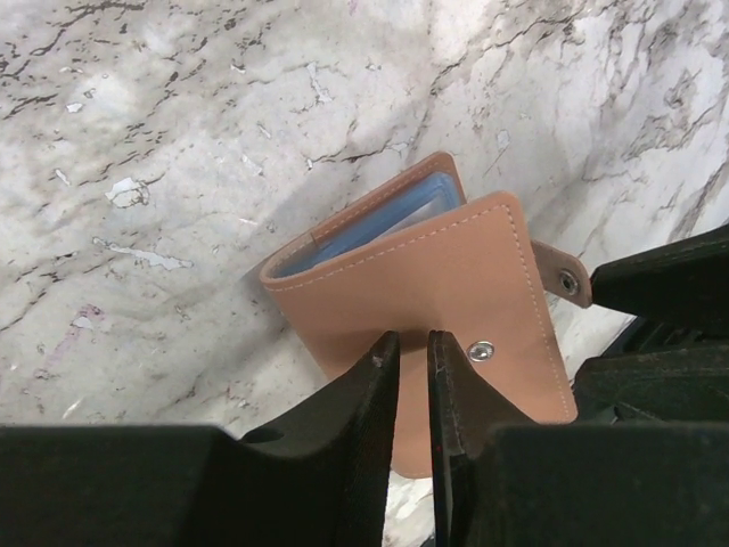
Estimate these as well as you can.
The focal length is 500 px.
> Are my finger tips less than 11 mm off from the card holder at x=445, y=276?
No.
